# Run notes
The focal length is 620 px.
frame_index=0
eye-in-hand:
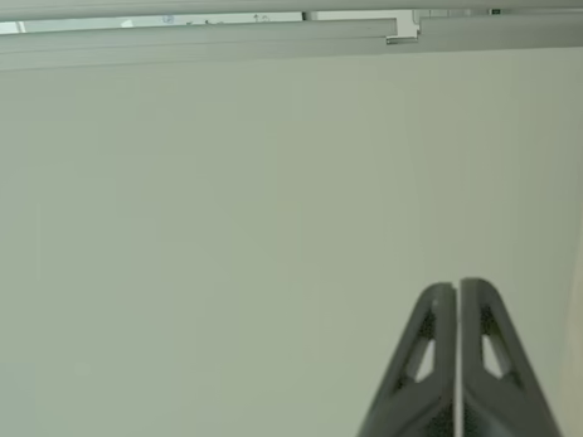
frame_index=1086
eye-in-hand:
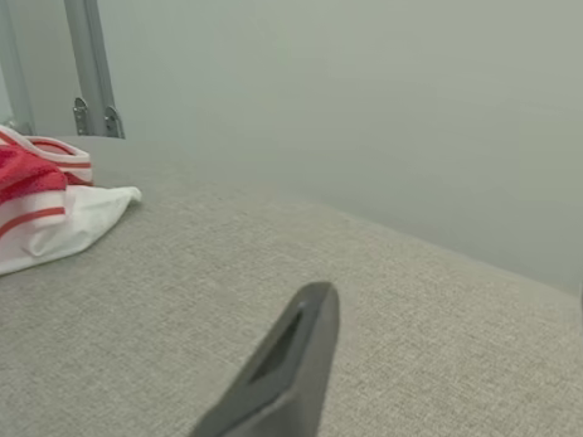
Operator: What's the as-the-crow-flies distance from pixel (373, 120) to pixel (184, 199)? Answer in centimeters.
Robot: 32.5
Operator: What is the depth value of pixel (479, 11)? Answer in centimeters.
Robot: 56.5
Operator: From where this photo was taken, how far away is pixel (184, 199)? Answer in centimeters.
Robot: 41.7
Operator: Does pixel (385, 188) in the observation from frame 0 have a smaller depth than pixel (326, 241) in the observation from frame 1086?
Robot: no
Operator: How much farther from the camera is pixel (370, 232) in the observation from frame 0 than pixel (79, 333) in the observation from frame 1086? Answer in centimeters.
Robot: 47.6
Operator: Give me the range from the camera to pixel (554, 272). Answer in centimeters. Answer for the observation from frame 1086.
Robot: 59.5
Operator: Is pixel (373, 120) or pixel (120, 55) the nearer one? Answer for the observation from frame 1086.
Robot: pixel (373, 120)
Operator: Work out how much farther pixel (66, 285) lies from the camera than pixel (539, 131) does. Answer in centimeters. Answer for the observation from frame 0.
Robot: 15.9
